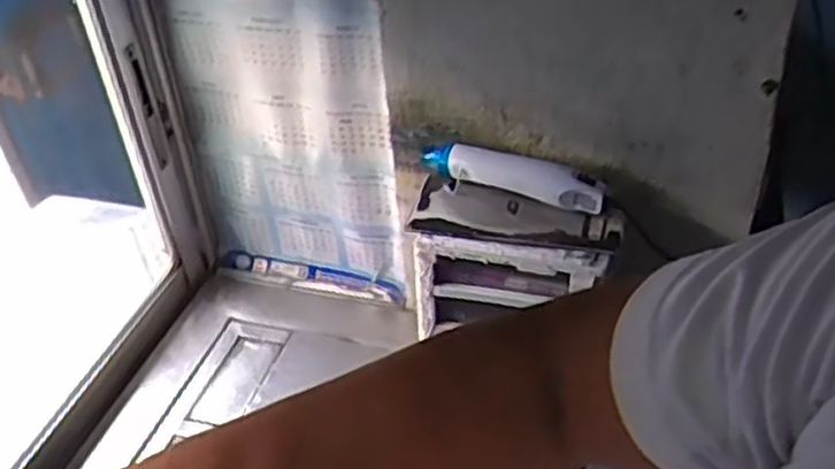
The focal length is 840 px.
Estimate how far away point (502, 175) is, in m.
0.95
